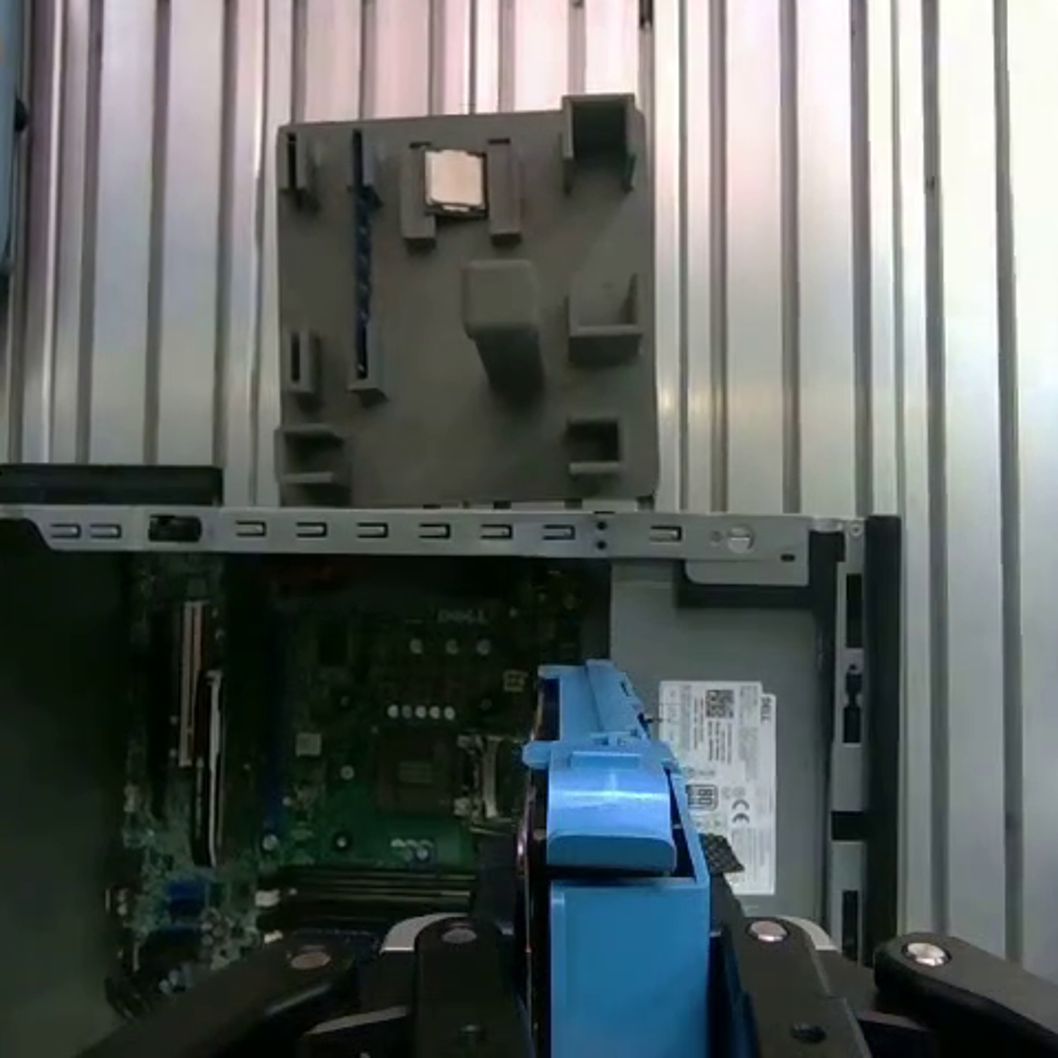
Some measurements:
will need to grip the small square silver chip at <452, 184>, how wide is it 3.2 cm
What distance is there between the small square silver chip at <452, 184> and the disk at <609, 847>? Best guess: 43.1 cm.
What distance separates the disk at <609, 847> from the camera? The depth is 12.0 cm.
